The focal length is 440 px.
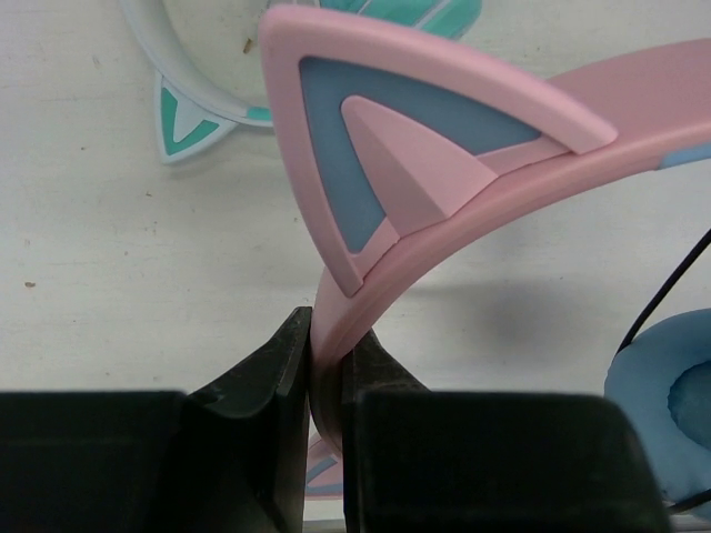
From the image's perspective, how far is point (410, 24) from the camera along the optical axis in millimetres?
190

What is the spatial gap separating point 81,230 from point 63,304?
56 mm

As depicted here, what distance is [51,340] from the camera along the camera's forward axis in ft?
0.995

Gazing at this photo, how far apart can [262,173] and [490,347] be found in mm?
198

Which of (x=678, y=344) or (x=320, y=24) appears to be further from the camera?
(x=678, y=344)

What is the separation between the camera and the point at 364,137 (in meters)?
0.069

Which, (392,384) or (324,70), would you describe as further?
(392,384)

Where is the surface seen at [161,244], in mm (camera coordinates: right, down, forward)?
(-122, -17, 287)

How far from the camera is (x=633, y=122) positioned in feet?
0.216

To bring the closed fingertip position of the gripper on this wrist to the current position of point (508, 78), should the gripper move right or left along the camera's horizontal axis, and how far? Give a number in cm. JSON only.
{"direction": "right", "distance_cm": 2.9}

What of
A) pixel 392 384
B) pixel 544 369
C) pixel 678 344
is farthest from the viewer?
pixel 544 369

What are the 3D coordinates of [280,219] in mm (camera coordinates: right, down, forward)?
(-43, -33, 284)

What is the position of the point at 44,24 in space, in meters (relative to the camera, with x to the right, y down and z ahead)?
(-0.175, -0.142, 0.250)

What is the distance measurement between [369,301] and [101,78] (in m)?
0.256

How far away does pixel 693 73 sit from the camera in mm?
69

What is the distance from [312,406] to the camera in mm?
112

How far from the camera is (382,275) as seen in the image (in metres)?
0.085

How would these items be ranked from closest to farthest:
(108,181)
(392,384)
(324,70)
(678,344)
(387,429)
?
(387,429), (324,70), (392,384), (678,344), (108,181)

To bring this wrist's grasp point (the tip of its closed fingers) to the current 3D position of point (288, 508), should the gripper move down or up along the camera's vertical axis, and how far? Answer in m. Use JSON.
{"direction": "down", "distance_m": 0.030}

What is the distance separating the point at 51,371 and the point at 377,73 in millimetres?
343

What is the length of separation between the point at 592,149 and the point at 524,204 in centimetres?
1.3

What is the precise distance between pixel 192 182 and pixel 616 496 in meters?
0.282

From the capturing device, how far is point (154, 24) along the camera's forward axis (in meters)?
0.233

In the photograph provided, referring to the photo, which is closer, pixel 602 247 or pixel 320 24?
pixel 320 24

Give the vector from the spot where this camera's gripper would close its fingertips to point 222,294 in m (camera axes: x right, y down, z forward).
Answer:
(-0.079, 0.000, 0.148)

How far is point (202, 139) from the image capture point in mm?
243

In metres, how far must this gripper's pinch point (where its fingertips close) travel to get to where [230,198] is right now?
0.160
